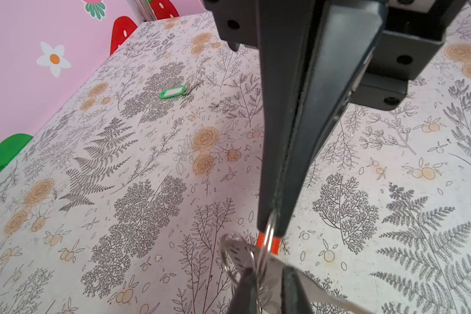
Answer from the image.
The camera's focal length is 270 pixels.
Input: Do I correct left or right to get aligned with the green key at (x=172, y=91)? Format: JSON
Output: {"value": "left"}
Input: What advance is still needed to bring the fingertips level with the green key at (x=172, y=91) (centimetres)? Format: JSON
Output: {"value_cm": 37.2}
